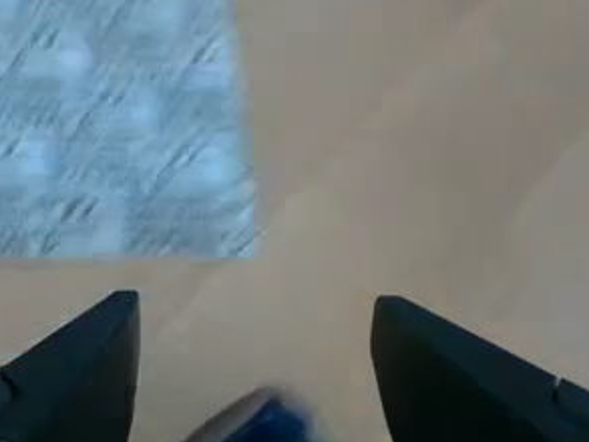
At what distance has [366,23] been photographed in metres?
0.204

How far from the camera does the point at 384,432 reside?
15.2 centimetres

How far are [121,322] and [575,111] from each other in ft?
0.578

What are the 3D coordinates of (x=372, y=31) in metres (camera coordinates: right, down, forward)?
(0.023, -0.058, 0.203)

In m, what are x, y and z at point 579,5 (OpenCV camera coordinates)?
(0.098, -0.075, 0.241)

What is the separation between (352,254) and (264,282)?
2.5 centimetres

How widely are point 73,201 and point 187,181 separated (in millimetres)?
29

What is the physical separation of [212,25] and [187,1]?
1.0 cm

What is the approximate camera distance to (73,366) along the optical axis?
7.3cm

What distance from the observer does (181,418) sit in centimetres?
13.7

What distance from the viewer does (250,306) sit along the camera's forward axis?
153 mm

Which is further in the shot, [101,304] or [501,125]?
[501,125]

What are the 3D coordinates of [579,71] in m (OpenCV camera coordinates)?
(0.091, -0.049, 0.226)

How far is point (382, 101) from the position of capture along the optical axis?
192 millimetres

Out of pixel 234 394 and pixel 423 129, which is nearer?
pixel 234 394

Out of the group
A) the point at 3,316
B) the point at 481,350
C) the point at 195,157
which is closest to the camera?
the point at 481,350

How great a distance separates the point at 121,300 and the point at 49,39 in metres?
0.095

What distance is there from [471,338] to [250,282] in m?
0.072

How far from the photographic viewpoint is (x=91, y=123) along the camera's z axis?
6.15 inches

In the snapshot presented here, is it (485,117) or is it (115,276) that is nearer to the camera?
(115,276)

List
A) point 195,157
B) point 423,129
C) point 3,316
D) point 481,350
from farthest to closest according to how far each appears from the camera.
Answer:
point 423,129
point 195,157
point 3,316
point 481,350

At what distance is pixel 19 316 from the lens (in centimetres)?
13.3

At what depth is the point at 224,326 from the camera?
149 millimetres
